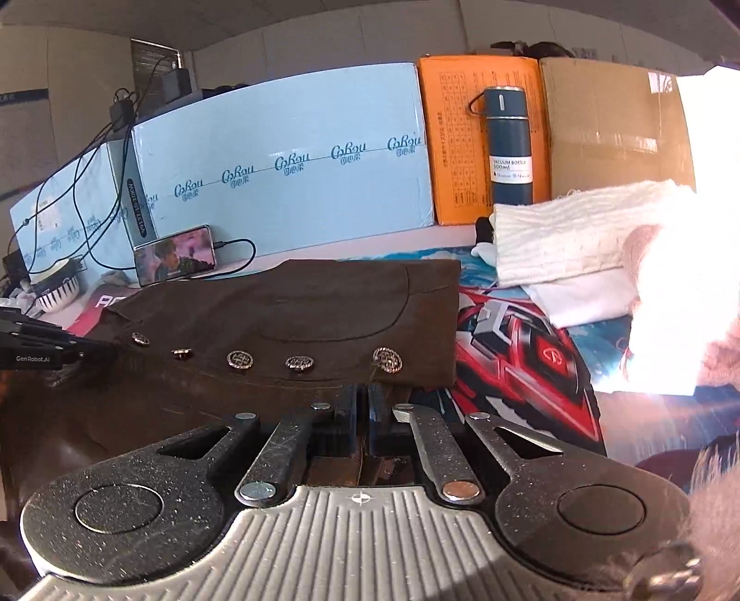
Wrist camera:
Can you measure the printed mat at pixel [523, 333] to the spot at pixel [578, 231]? In m, please. Number only.
0.108

In this image, is pixel [284, 137] over 0.2 m away from the camera? (Y/N)
Y

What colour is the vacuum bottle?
Dark blue

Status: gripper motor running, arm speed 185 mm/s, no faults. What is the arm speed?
185 mm/s

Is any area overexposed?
Yes, the right side

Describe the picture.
A robot gripper faces a dark brown garment with ornate buttons on a table, with a phone, a vacuum bottle, folded fabrics and several boxes behind it.

The printed mat at pixel [523, 333] — depth? In m, please. Number only.
0.245

